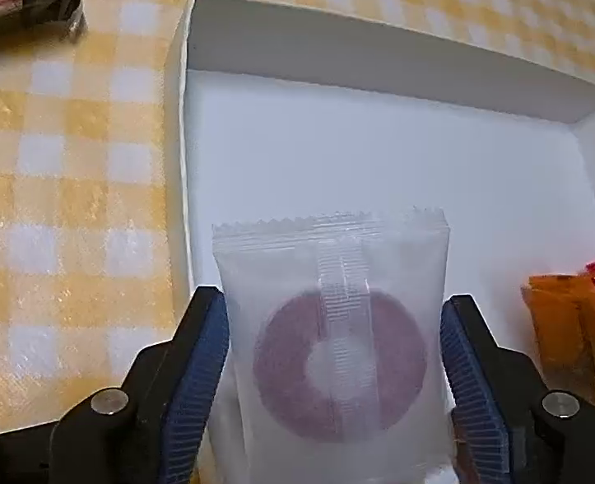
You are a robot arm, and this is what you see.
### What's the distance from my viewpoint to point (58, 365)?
16.0 centimeters

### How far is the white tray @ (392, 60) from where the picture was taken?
22.4 centimeters

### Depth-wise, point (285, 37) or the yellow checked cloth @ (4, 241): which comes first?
the yellow checked cloth @ (4, 241)

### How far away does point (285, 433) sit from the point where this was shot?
12.0 centimeters

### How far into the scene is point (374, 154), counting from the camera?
23.4 centimeters

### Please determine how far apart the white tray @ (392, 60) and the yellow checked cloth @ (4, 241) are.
17.6 centimeters

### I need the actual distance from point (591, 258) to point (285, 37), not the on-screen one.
21.1 centimeters

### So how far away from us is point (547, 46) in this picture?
31.8 centimeters

